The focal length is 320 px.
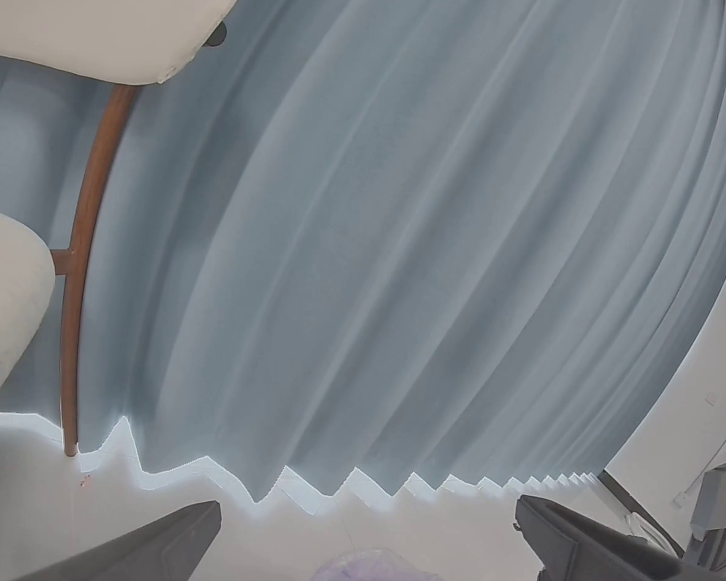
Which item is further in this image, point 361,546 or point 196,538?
point 361,546

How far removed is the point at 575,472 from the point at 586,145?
169.0 cm

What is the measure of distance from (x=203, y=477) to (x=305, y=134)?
650mm

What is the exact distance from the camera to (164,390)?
0.43 metres

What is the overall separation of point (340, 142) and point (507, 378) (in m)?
0.67

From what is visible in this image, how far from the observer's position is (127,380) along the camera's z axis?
0.50 m

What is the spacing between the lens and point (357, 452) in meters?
0.61

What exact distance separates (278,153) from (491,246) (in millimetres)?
361

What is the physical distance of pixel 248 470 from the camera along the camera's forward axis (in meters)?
0.54

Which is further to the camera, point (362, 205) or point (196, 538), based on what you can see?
point (362, 205)

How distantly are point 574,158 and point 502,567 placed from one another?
3.456ft

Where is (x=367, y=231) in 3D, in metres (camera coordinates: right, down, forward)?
(0.007, -0.085, 0.464)

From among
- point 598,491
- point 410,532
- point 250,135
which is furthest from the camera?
point 598,491

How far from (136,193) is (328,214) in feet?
0.86

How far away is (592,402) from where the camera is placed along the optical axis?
1.02 meters

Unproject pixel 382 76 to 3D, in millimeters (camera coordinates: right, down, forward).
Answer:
(27, -308, 423)

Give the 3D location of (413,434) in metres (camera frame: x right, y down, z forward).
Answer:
(0.123, 0.339, 0.700)

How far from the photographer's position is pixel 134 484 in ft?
1.43

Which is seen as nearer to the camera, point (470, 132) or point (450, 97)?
point (450, 97)

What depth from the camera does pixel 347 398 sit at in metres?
0.61

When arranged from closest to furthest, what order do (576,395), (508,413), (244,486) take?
(244,486), (508,413), (576,395)

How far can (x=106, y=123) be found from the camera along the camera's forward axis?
269mm

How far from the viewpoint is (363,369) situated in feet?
1.95
